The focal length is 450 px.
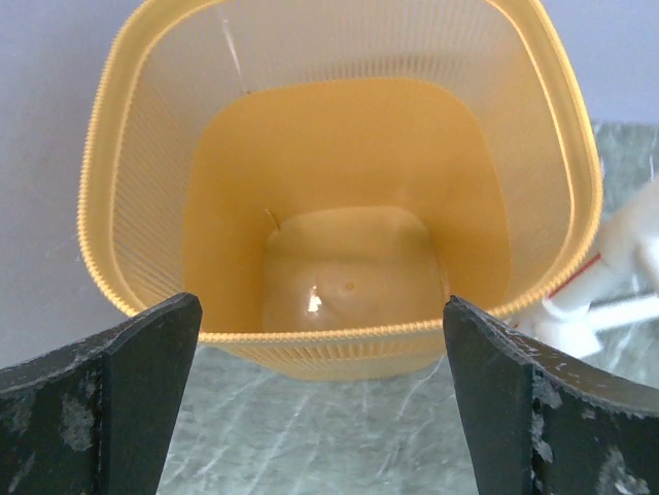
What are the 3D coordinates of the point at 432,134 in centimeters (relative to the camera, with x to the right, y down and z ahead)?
(9.1, -9.9, 38.8)

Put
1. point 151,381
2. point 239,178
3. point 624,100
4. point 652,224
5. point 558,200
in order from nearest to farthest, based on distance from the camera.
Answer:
point 151,381
point 652,224
point 558,200
point 239,178
point 624,100

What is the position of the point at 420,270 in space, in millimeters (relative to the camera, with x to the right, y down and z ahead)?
(103, 26, 498)

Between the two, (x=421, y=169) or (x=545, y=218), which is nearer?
(x=545, y=218)

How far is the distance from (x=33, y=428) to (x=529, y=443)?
0.09 m

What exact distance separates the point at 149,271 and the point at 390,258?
0.31 metres

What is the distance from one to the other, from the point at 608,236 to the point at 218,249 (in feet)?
0.92

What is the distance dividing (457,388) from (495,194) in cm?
22.2

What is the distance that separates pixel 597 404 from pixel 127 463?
0.10 metres

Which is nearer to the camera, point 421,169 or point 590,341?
point 590,341

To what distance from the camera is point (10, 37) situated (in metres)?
0.25

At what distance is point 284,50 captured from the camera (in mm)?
333

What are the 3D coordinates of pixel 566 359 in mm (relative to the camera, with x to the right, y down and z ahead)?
(49, 23, 91)

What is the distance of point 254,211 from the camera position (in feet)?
1.54

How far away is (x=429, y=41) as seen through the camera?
0.31 meters

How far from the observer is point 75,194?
31.2 cm

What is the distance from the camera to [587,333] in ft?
1.00

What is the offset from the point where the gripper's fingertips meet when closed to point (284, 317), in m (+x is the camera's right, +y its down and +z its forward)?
(-0.046, 0.058, 0.341)

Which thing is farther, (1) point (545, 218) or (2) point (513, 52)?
(2) point (513, 52)

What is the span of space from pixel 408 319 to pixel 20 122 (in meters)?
0.38

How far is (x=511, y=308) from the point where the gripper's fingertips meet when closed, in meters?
0.08

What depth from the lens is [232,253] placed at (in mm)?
412

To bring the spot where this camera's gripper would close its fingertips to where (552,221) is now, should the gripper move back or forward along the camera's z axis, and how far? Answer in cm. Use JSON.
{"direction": "forward", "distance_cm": 8.1}

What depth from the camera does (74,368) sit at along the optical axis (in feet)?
0.27

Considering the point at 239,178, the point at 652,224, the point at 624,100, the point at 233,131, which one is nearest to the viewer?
the point at 652,224

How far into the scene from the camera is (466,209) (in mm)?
386

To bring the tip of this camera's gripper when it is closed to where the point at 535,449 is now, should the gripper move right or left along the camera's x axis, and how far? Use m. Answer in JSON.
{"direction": "right", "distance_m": 0.041}
